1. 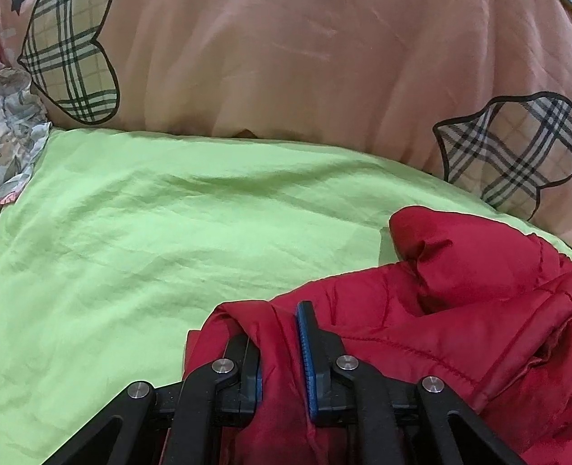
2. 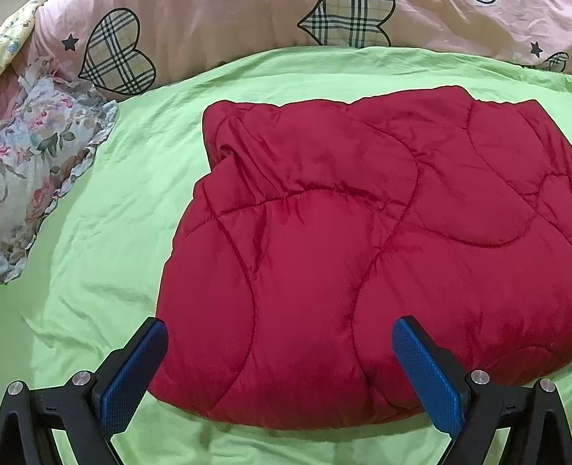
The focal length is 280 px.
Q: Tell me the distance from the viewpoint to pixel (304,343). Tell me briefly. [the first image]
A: I'd estimate 87mm.
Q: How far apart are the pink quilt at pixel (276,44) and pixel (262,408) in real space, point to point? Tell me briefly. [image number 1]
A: Looks like 188mm.
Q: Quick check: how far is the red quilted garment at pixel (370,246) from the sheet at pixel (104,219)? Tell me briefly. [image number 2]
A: Just about 396mm.
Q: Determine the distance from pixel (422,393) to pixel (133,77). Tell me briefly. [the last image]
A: It comes to 705mm.
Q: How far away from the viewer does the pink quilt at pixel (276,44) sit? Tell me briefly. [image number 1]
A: 149mm, roughly.
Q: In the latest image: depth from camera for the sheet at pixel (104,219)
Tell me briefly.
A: 379mm from the camera.
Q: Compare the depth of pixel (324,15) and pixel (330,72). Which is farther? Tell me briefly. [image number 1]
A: Pixel (330,72), it's more distant.
